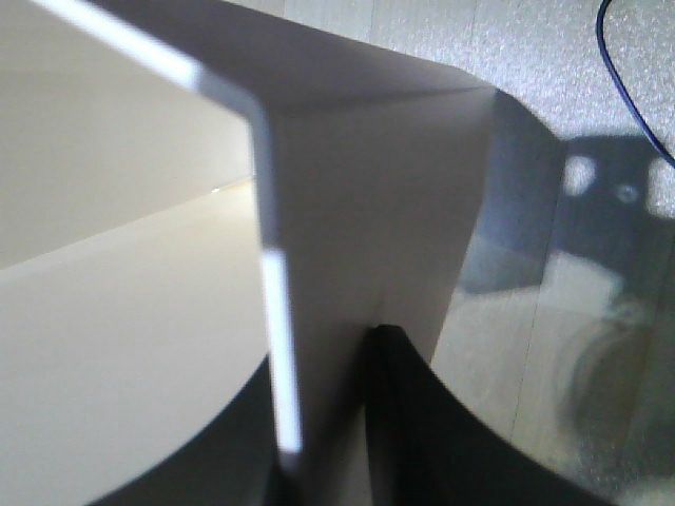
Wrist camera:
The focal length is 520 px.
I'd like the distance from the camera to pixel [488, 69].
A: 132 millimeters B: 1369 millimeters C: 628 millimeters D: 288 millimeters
C
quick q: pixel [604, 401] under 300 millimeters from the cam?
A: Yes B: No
B
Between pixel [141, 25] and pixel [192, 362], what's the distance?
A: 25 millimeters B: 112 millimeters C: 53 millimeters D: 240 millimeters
D
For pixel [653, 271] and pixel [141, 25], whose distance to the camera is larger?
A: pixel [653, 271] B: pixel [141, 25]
A
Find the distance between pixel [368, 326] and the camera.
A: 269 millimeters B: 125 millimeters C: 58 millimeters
B
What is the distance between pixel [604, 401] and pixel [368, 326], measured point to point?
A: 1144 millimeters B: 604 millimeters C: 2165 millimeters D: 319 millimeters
B
